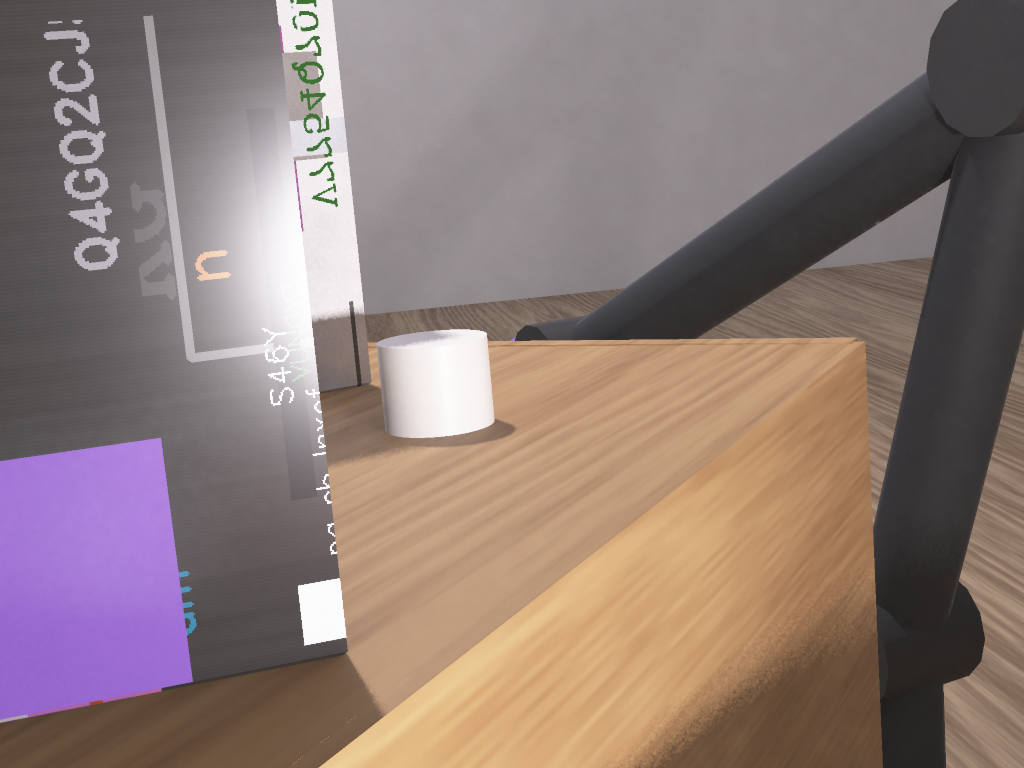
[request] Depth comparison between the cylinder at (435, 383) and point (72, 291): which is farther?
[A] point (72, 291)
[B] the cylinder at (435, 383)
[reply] B
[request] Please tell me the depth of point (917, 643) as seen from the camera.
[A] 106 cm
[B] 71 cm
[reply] B
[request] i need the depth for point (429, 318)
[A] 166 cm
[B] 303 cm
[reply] B
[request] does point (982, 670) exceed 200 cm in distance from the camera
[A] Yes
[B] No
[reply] B
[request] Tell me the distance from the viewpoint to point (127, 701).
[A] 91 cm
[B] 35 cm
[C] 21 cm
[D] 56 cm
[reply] C
